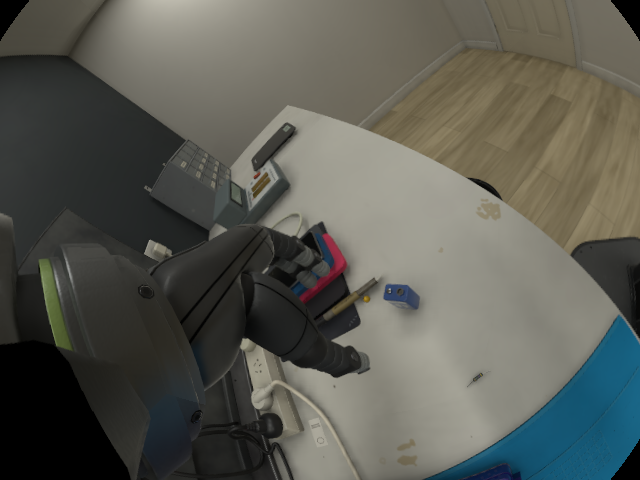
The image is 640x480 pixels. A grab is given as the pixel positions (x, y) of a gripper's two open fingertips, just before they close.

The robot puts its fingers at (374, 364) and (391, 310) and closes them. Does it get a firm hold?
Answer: No

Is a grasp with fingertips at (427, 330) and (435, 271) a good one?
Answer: No

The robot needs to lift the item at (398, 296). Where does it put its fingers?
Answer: [[400, 316], [407, 281]]

